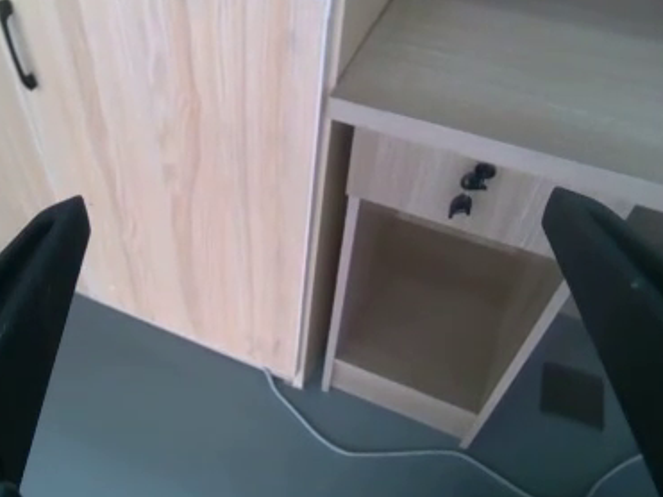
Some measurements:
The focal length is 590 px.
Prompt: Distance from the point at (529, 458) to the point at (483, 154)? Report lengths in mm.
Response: approx 624 millimetres

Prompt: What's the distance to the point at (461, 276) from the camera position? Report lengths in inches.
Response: That's 41.3 inches.

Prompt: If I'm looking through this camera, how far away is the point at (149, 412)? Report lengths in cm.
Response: About 96.4 centimetres.

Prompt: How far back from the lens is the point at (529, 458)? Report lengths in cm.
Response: Roughly 97.9 centimetres.

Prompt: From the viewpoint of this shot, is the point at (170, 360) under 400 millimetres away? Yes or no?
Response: no

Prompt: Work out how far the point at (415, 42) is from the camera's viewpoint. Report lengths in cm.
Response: Looks like 62.9 centimetres.

